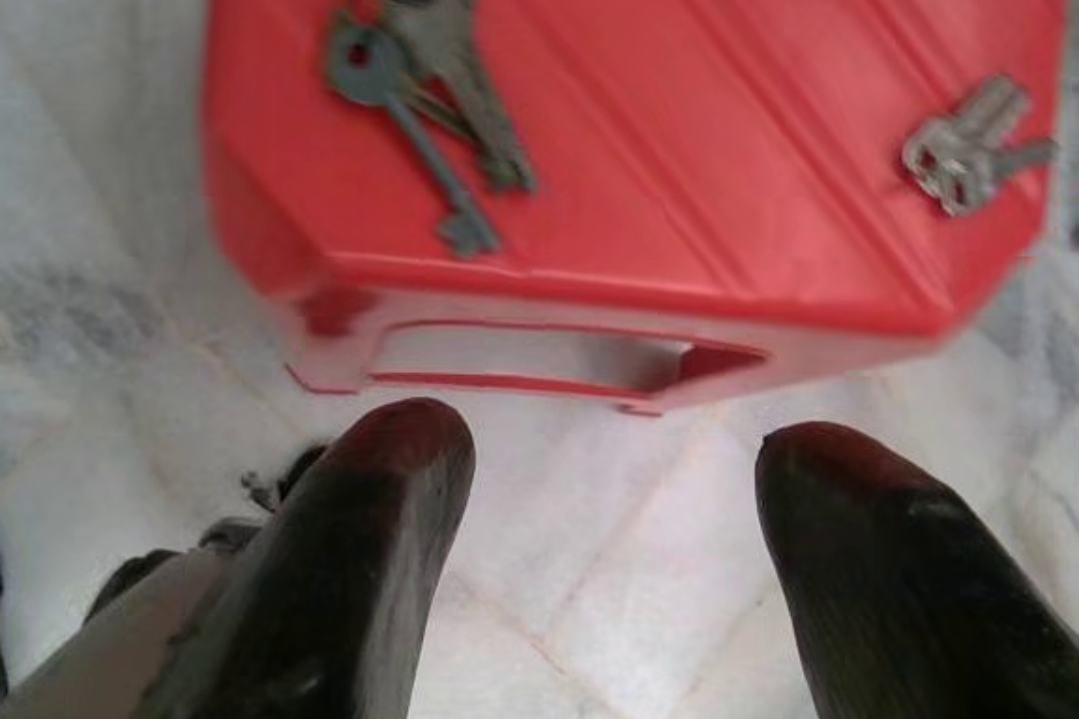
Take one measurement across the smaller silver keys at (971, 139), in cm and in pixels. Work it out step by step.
Physical span ≈ 2.9 cm
Edges: (953, 112), (1003, 187)
Apparent span = √((1003 − 953)² + (187 − 112)²) = 90 px
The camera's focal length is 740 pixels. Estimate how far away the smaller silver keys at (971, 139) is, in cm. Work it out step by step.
Depth = focal length × physical span ÷ apparent span = 740 × 2.9 ÷ 90 = 23.8 cm
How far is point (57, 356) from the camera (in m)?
0.56
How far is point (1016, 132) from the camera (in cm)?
23.9
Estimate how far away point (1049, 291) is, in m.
0.78
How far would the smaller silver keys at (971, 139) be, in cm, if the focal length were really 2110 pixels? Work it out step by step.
Depth = focal length × physical span ÷ apparent span = 2110 × 2.9 ÷ 90 = 68.0 cm
